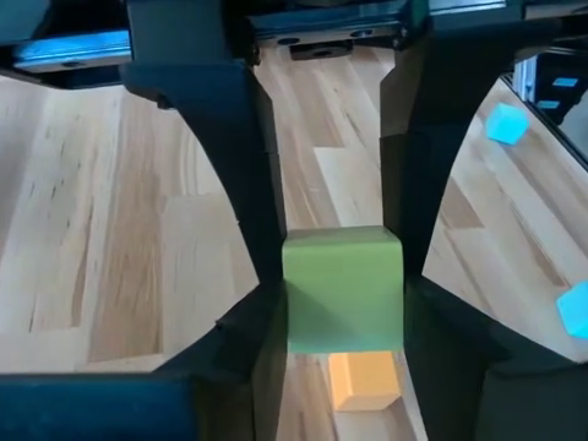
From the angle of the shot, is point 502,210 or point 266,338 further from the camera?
point 502,210

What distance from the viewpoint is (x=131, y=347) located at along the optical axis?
22.1cm

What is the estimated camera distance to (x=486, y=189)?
374mm

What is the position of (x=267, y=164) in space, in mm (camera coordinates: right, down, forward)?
(-7, -14, 101)

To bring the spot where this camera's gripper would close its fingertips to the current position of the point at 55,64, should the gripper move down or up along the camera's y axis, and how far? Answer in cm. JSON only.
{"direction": "up", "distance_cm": 5.7}

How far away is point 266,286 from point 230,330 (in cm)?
2.4

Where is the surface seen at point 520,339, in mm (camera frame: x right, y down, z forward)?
(39, 21, 67)

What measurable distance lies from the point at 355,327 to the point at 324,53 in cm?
9.0

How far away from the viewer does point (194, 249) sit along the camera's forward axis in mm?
269

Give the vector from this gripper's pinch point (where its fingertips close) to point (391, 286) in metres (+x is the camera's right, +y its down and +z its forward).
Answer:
(0.011, -0.004, -0.009)

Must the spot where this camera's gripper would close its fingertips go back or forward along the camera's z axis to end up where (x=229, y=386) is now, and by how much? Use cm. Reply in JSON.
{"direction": "back", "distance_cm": 5.7}

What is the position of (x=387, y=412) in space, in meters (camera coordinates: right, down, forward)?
(0.054, 0.110, 0.223)

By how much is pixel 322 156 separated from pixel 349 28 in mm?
253

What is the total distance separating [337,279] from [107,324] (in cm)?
17.7

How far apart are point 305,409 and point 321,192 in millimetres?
170

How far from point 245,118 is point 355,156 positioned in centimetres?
28.4

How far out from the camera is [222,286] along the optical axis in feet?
0.838

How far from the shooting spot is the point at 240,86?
0.302 ft

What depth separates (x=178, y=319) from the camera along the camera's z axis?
0.774 feet

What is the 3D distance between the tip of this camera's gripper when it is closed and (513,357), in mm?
53

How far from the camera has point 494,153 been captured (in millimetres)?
416

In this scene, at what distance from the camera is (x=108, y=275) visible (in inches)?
9.67

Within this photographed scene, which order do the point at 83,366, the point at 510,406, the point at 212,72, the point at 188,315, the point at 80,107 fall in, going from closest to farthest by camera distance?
the point at 510,406, the point at 212,72, the point at 83,366, the point at 188,315, the point at 80,107

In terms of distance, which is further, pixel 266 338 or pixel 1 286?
pixel 1 286

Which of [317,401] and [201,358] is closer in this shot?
[201,358]

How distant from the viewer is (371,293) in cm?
10.0

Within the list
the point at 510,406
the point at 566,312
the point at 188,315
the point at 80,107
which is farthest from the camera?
the point at 80,107
